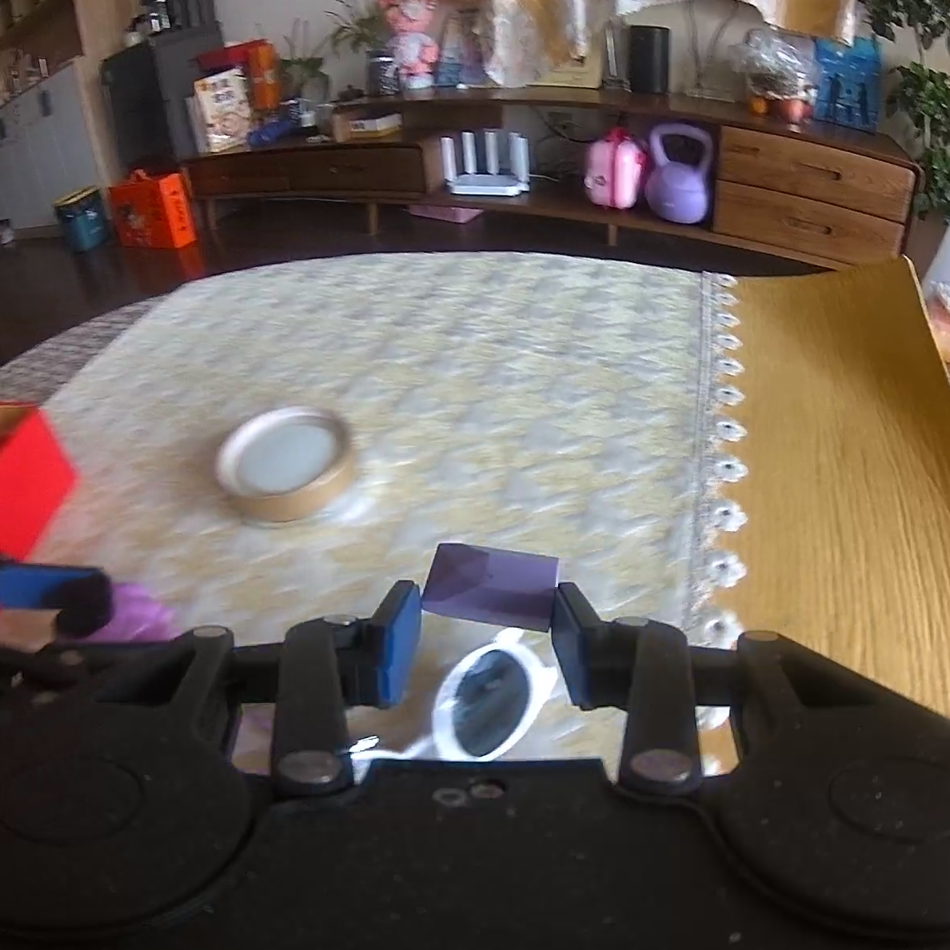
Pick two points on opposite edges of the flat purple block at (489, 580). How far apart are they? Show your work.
Physical size ≈ 2.0 cm
Edge pixels: (483, 623), (495, 548)
Size in the image = √((495 - 483)² + (623 - 548)²) = 76 px
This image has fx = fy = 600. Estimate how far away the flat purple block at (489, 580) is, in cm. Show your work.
Distance from the camera = focal length · physical size / size in the image = 600 · 2.0 / 76 = 15.8 cm
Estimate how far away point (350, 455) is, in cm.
30.8
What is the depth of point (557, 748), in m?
0.208
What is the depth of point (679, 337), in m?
0.415
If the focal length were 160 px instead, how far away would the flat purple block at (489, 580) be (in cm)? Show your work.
Distance from the camera = focal length · physical size / size in the image = 160 · 2.0 / 76 = 4.2 cm
